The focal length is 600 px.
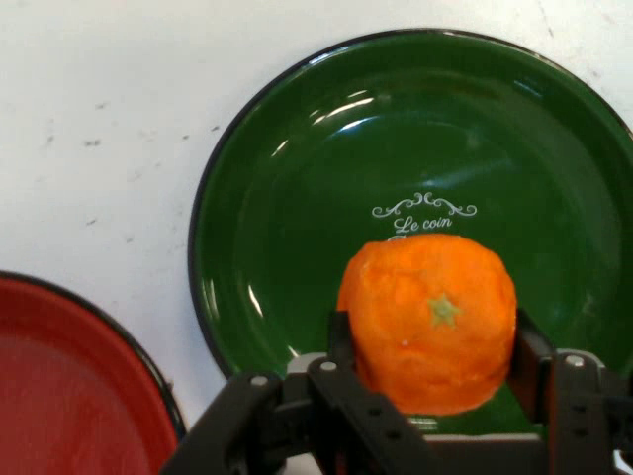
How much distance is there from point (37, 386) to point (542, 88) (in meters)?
0.301

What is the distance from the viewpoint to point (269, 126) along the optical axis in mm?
326

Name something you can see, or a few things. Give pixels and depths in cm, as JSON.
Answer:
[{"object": "orange fruit", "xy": [427, 321], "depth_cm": 15.7}]

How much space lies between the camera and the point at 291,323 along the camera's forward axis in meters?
0.308

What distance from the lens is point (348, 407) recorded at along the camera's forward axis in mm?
113

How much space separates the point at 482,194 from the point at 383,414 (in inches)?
9.15

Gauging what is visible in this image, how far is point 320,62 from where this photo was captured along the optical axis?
32.3 cm

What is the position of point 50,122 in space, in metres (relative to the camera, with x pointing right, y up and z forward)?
(-0.159, 0.069, 0.360)

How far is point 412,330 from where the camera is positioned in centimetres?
15.7

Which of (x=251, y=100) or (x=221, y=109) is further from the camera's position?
(x=221, y=109)

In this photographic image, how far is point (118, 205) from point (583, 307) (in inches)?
9.94

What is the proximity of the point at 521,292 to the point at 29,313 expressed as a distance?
0.246 metres

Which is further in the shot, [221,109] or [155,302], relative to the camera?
[221,109]

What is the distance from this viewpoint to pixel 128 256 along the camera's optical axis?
1.083ft

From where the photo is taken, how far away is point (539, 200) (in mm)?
317

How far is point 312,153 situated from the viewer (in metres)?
0.334

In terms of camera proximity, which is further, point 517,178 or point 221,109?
point 221,109

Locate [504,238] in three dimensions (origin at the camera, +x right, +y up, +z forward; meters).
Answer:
(0.098, -0.001, 0.314)
